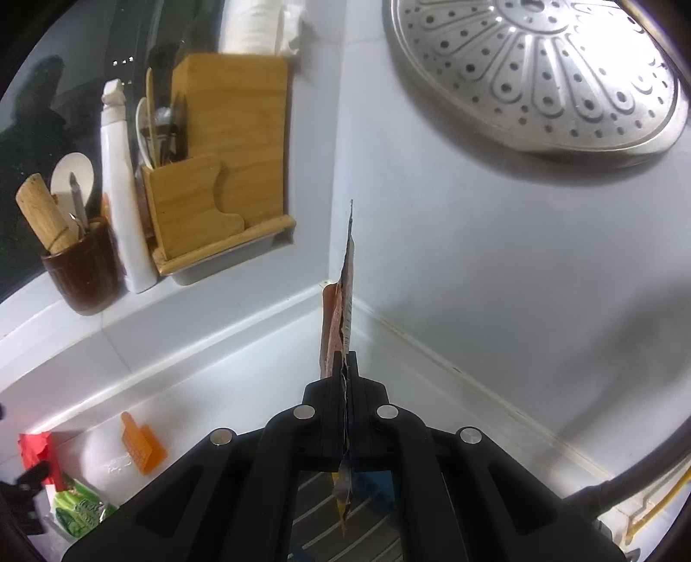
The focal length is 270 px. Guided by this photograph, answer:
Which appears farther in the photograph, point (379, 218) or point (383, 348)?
point (383, 348)

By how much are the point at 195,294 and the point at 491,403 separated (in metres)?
0.392

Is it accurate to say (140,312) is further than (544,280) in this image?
Yes

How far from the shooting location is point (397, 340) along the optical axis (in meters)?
0.367

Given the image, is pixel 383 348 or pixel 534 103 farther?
pixel 383 348

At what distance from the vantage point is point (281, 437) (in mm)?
63

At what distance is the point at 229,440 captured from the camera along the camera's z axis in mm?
61

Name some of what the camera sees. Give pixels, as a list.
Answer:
- flat food wrapper [345, 294]
- steamer plate [539, 74]

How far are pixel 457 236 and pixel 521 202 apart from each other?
80mm

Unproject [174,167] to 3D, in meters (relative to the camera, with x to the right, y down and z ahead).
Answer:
(-0.162, -0.120, 0.193)

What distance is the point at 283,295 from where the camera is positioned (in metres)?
0.392

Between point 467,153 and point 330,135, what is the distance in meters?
0.182

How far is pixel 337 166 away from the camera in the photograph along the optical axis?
0.332m

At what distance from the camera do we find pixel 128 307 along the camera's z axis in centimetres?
23.5

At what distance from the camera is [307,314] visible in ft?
1.403

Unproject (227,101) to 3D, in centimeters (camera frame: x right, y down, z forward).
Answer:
(-11.7, -19.1, 19.5)

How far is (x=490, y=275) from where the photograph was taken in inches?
9.40

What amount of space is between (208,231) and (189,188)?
2.19 inches
